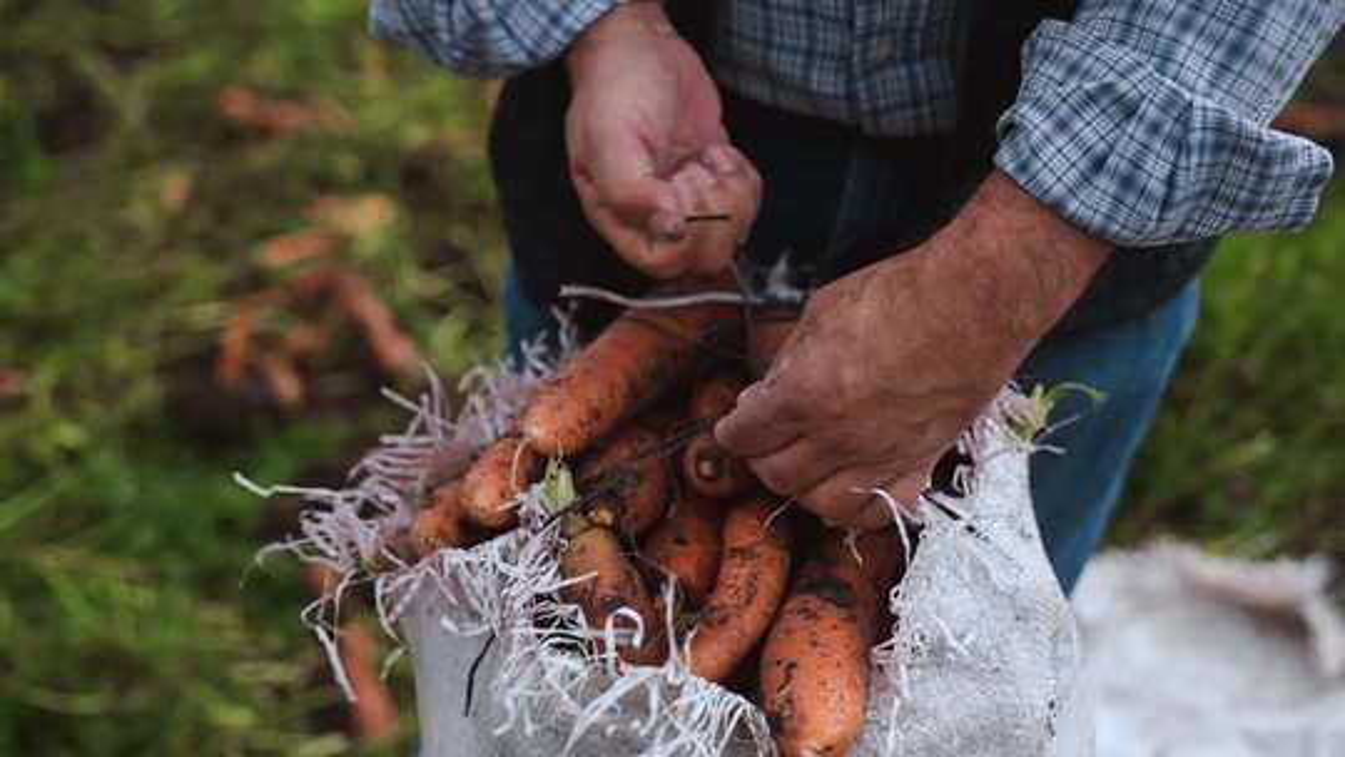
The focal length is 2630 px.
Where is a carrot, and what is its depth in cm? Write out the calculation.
Location: (618, 377)
Edges: (529, 441), (731, 307)
Size in pixels = √((731 − 529)² + (441 − 307)²) = 242 px
Real size ≈ 13.1 cm
Distance from the camera = focal length × real size / size in pixels = 2630 × 13.1 / 242 = 142.4 cm
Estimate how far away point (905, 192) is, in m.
1.488
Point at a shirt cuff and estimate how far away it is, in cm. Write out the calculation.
Location: (1146, 150)
Edges: (1014, 103), (1316, 207)
Size in pixels = √((1316 − 1014)² + (207 − 103)²) = 319 px
Real size ≈ 15.0 cm
Distance from the camera = focal length × real size / size in pixels = 2630 × 15.0 / 319 = 123.7 cm
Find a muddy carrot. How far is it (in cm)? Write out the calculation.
Location: (740, 591)
Edges: (711, 678), (768, 506)
Size in pixels = √((768 − 711)² + (678 − 506)²) = 181 px
Real size ≈ 9.2 cm
Distance from the camera = focal length × real size / size in pixels = 2630 × 9.2 / 181 = 133.7 cm
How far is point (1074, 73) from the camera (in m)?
1.249
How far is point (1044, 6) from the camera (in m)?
1.354
